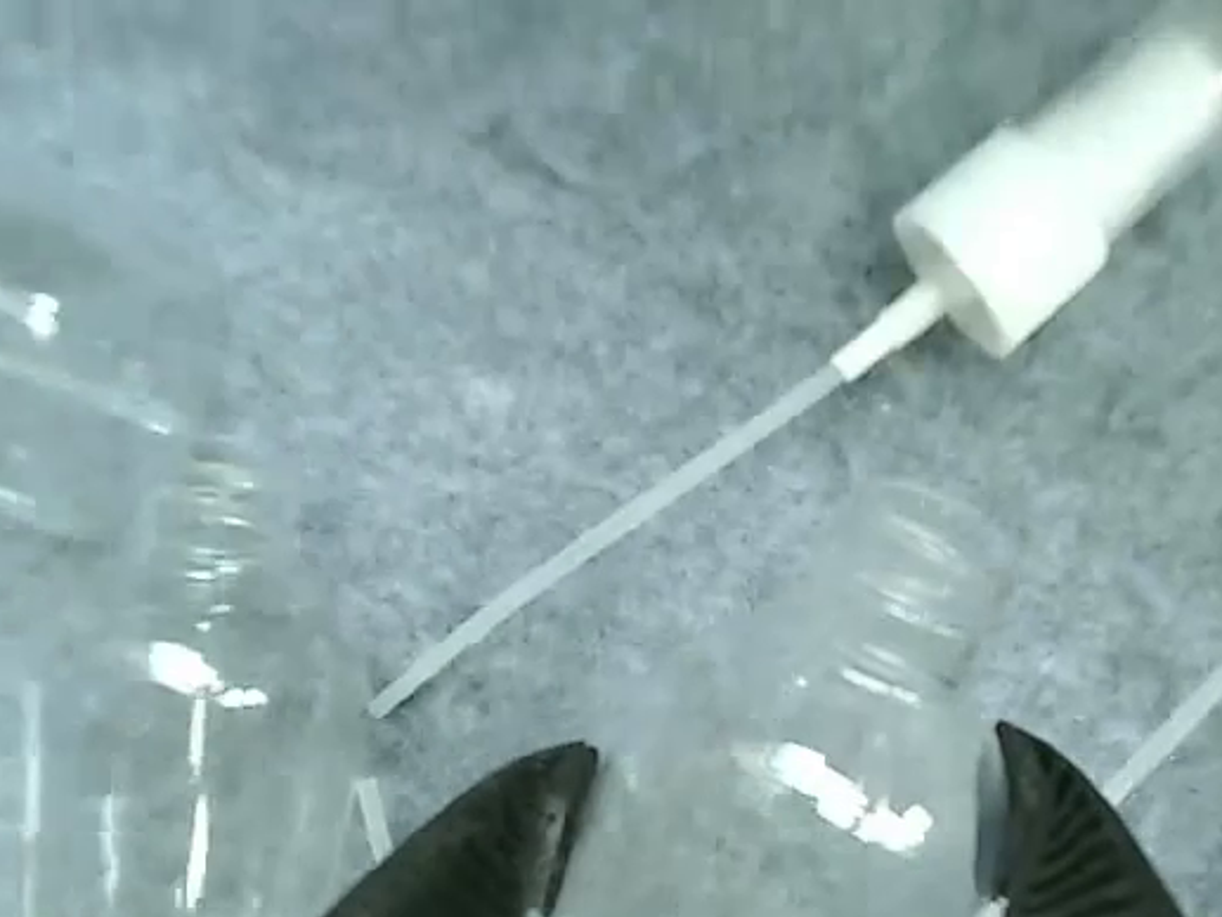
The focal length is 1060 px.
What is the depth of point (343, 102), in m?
0.144
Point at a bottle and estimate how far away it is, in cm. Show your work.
Position in the image: (204, 750)
Edge pixels: (42, 783), (347, 803)
Size in the image = √((347 - 42)² + (803 - 783)²) = 306 px
Physical size ≈ 4.9 cm
Distance from the camera = focal length · physical size / size in the image = 1060 · 4.9 / 306 = 17.0 cm
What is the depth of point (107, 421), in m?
0.156
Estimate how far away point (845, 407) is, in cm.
15.5
